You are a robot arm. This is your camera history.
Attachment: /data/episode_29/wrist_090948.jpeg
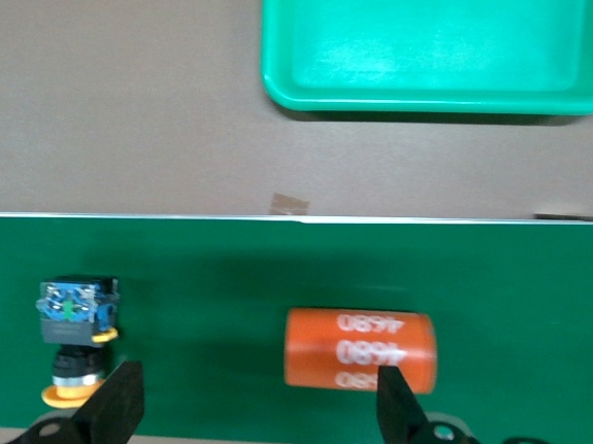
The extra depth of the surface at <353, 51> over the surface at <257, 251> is 55 mm.
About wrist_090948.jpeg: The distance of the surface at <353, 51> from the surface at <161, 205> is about 195 mm.
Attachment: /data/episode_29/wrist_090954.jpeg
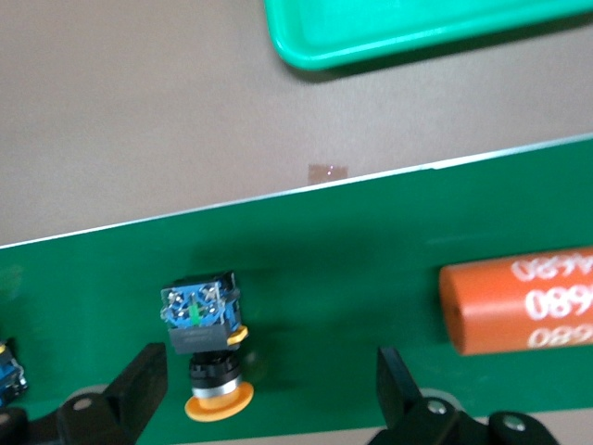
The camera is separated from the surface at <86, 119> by 289 mm.
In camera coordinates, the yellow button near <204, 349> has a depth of 188 mm.
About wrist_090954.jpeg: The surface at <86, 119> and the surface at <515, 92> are 325 mm apart.
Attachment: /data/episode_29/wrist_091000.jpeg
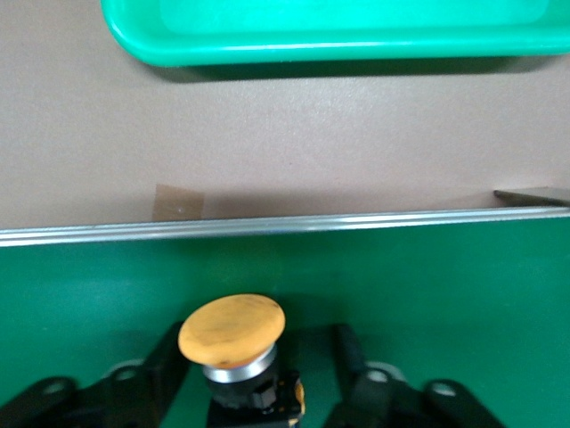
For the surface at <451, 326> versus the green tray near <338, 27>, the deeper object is the green tray near <338, 27>.
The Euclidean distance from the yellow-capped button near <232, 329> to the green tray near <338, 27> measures 165 mm.
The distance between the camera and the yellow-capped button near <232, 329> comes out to 120 mm.
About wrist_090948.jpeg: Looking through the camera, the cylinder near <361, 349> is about 208 mm away.
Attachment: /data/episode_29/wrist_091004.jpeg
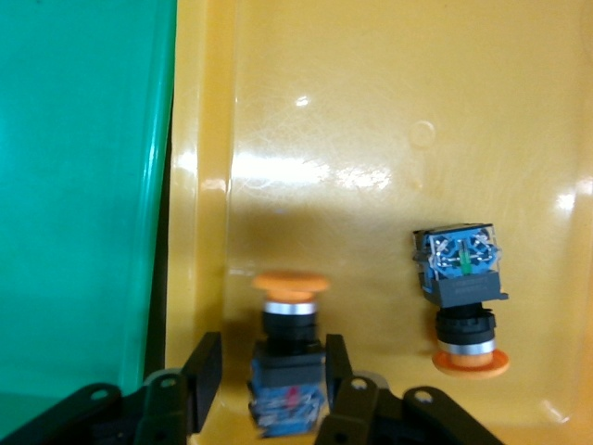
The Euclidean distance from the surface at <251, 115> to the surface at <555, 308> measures 214 mm.
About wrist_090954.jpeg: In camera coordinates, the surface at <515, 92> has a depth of 246 mm.
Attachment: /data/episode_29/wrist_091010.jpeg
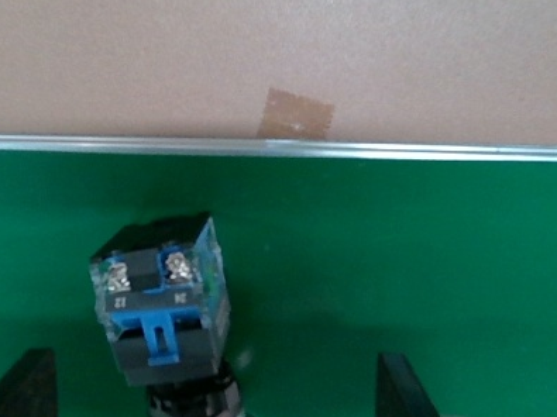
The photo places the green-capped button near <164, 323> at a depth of 146 mm.
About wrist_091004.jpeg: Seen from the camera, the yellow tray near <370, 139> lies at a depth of 204 mm.
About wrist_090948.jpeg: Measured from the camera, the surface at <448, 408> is 248 mm away.
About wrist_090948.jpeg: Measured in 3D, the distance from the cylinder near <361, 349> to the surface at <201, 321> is 107 mm.
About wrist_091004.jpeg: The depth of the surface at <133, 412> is 108 mm.
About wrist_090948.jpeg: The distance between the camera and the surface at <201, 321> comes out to 256 mm.
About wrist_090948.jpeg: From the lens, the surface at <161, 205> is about 326 mm away.
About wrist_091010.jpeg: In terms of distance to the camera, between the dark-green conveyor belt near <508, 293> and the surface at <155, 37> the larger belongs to the surface at <155, 37>.
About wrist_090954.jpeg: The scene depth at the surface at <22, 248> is 232 mm.
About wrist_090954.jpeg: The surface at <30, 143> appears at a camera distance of 298 mm.
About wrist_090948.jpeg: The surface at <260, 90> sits 314 mm from the camera.
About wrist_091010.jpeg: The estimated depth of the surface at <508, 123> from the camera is 236 mm.
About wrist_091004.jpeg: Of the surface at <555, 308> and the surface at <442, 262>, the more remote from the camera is the surface at <555, 308>.
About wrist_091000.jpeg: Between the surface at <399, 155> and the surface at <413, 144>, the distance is 10 mm.
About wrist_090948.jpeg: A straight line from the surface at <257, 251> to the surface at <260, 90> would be 137 mm long.
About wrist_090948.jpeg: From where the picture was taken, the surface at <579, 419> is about 244 mm away.
